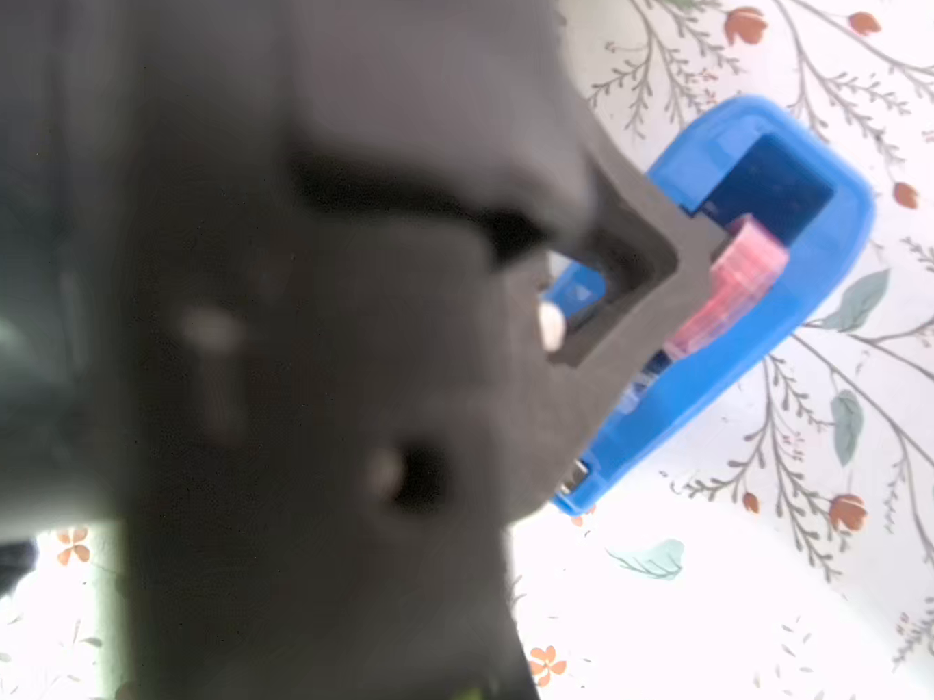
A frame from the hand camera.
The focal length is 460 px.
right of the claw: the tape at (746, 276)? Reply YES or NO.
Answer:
YES
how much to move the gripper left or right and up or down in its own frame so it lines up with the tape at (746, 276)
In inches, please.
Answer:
2.6 right, 2.1 up
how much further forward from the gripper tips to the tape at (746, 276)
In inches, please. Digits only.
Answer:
1.6
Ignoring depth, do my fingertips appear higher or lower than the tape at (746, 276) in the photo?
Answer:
lower
